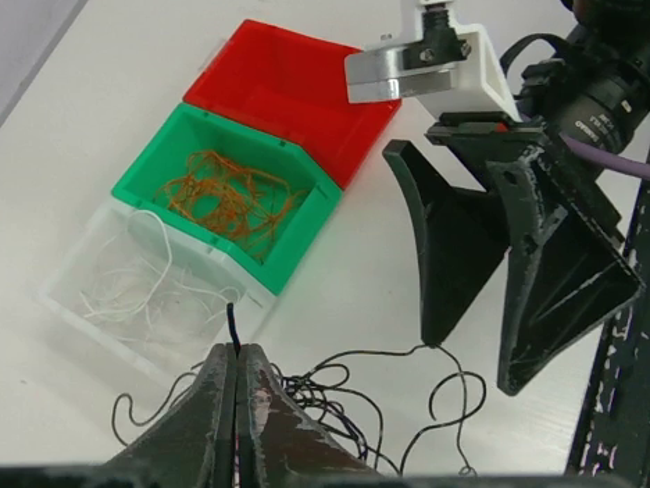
[request] please estimate depth for the spot at 293,266
Use inches.
[reply] approximately 21.7 in
[request] distance the spot at 529,427 and the spot at 293,266
Use inches.
[reply] approximately 9.3 in
[request] Camera distance of the spot at 257,263? Use inches.
[reply] approximately 20.7 in
[request] farther from camera: the spot at 75,49 or the spot at 529,427?
[reply] the spot at 75,49
[request] The spot at 146,209 — depth? Use inches.
[reply] approximately 21.0 in
[request] Let me know the depth of the spot at 634,79. Use inches.
[reply] approximately 12.1 in
